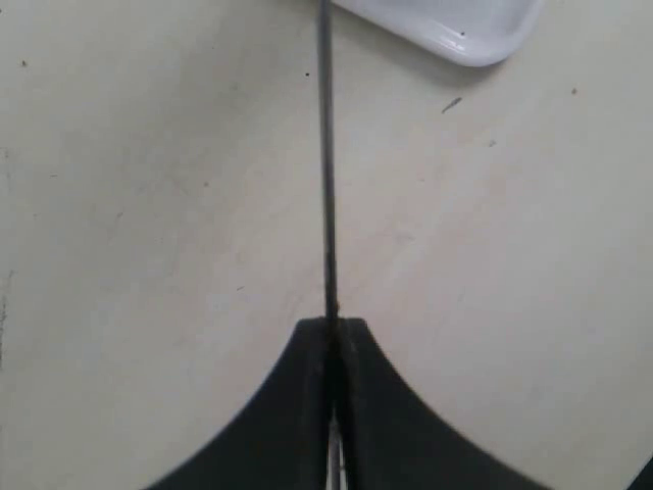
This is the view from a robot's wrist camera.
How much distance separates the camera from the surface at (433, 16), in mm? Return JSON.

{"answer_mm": 283}

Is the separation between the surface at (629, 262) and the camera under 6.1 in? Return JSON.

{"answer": false}

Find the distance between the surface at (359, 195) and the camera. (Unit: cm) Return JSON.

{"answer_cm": 29.1}

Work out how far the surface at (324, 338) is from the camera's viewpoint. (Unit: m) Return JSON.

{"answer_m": 0.103}

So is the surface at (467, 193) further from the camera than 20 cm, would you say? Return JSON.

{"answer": true}

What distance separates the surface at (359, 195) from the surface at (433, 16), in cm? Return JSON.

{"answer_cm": 10.7}

